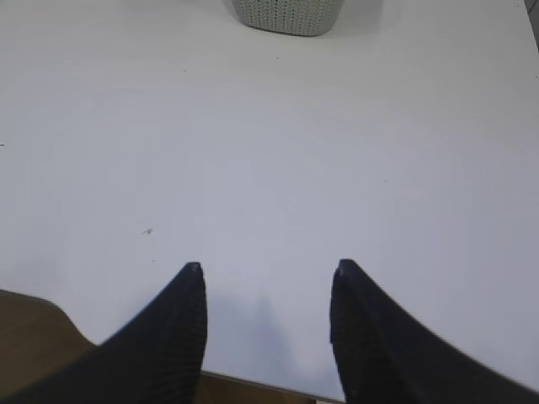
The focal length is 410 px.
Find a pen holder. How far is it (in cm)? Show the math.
Pixel: (292, 17)
Endpoints: (239, 18), (336, 18)
Span in the image = 336 - 239 = 97 px
Actual span ≈ 11.8 cm
Depth = focal length · actual span / span in the image = 410 · 11.8 / 97 = 49.9 cm
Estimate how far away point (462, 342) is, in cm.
31.4
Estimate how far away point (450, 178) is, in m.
0.400
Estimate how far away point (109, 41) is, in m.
0.492
